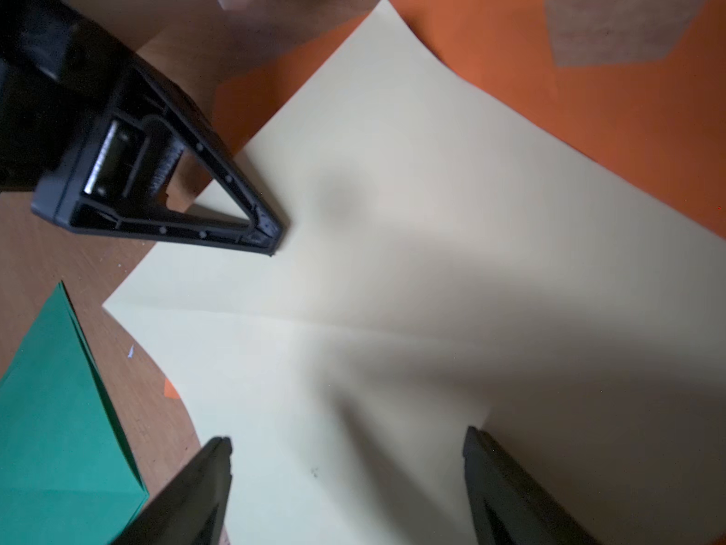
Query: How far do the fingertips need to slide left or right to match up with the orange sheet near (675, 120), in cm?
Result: Should be 10.0 cm to the right.
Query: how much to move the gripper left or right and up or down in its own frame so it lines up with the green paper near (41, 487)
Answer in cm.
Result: Move the gripper 18.7 cm to the left and 10.8 cm down.
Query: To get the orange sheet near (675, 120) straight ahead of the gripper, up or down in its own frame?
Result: Shift up.
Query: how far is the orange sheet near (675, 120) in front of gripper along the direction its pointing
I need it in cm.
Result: Roughly 4.2 cm ahead of the tips.
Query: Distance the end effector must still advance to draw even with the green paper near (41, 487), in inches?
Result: Around 2.1 in forward.
